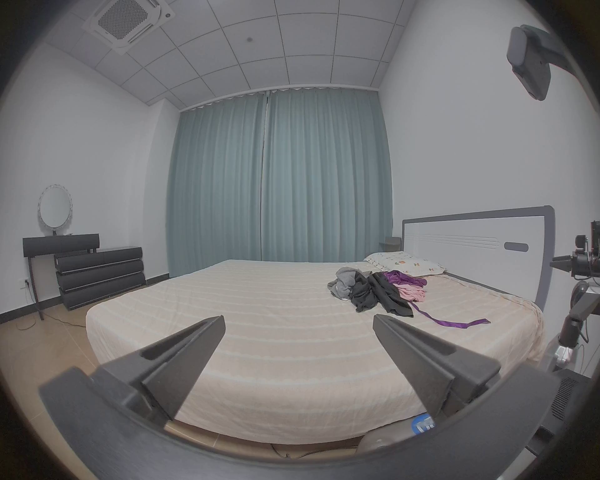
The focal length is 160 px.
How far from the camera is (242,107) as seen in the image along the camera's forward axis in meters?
1.942

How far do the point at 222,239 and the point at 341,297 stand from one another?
1834mm

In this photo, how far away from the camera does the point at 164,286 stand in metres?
0.777

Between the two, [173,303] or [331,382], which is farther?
[173,303]

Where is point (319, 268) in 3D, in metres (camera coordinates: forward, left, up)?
(1.398, -0.178, -0.254)

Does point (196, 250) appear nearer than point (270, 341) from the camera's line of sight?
No

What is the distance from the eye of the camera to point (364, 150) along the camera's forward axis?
1.877m

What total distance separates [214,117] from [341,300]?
2.960 m

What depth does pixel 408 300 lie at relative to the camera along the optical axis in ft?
2.122

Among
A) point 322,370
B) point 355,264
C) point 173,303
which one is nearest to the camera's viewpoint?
point 322,370

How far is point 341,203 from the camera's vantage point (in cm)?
193.9

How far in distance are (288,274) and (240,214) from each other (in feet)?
4.044

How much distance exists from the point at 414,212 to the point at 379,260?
0.645m

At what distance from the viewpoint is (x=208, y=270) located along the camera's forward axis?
1.233 meters

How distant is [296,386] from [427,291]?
2.767 feet

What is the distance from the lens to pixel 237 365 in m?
0.326

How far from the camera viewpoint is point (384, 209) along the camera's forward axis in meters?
1.922

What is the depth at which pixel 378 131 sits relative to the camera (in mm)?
1837

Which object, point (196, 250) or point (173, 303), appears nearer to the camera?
point (173, 303)

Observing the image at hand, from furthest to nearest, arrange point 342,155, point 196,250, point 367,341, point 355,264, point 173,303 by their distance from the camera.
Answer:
point 196,250, point 342,155, point 355,264, point 173,303, point 367,341

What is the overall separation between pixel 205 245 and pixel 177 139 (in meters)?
1.904

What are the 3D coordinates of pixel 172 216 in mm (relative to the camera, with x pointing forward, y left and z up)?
(2094, 1955, 365)

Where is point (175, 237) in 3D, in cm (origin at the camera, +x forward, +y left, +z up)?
(211.0, 189.7, 4.2)
